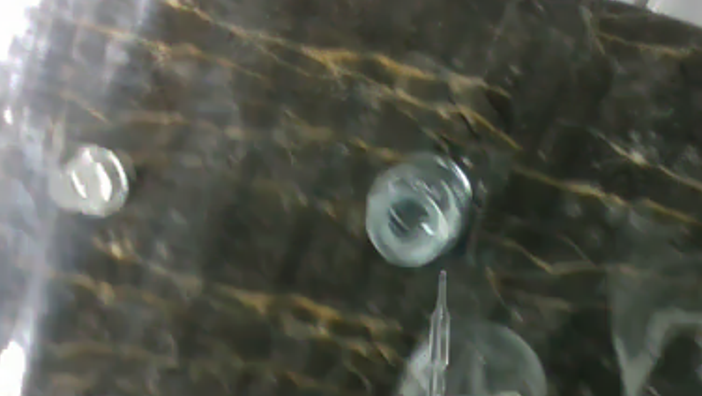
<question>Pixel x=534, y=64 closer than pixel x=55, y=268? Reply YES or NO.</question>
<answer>YES</answer>
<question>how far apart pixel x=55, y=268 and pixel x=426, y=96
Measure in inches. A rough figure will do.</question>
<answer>Roughly 9 in.</answer>
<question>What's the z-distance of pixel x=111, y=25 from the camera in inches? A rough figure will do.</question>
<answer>Around 18 in.</answer>
